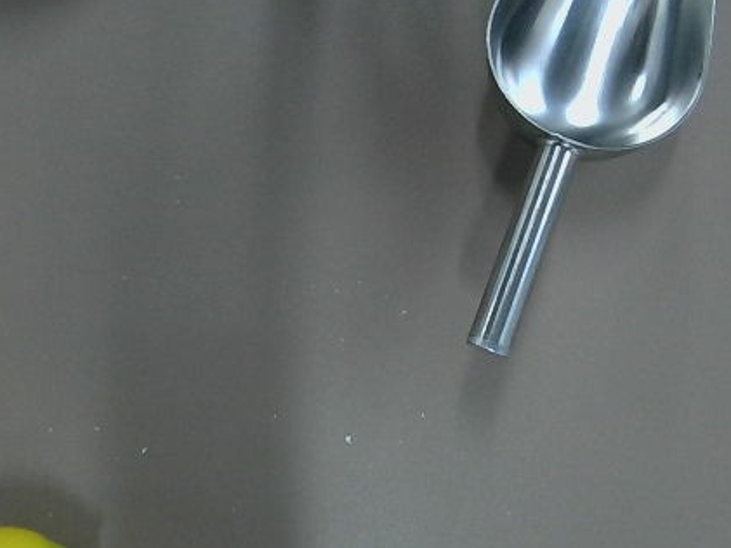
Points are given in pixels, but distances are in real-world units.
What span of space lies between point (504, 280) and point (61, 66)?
237 mm

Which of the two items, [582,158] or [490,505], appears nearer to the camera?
[582,158]

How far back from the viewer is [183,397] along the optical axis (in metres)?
0.387

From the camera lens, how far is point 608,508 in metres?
0.384

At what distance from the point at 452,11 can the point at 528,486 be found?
0.762 feet

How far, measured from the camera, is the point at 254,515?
15.21 inches

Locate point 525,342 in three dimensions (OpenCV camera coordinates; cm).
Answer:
(7.7, 3.3, 38.5)

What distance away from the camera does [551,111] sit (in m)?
0.356

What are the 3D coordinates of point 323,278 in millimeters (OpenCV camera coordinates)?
(-20, 2, 387)

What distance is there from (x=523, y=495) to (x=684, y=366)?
9.9 centimetres

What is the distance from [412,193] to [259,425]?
134mm

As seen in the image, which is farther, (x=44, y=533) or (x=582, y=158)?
(x=44, y=533)

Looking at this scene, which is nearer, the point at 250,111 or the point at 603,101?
the point at 603,101

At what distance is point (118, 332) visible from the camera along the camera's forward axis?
388 mm

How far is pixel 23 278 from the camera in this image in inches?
15.32

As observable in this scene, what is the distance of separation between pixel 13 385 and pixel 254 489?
126mm

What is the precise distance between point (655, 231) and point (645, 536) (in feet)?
0.478

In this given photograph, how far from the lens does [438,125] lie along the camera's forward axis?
38.7cm

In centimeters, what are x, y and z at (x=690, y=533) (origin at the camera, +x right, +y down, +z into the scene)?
(15.4, 12.3, 38.3)

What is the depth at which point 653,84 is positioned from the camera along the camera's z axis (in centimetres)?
35.7

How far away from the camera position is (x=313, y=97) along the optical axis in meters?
0.388
